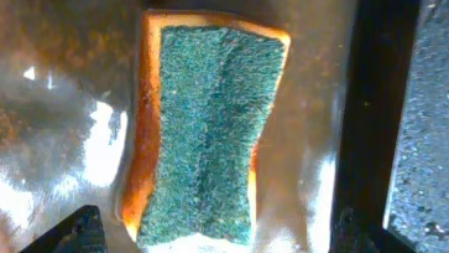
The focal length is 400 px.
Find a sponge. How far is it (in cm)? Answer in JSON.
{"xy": [212, 61], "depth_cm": 13.8}
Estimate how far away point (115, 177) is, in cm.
17.2
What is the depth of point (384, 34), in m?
0.160
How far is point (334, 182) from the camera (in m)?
0.199
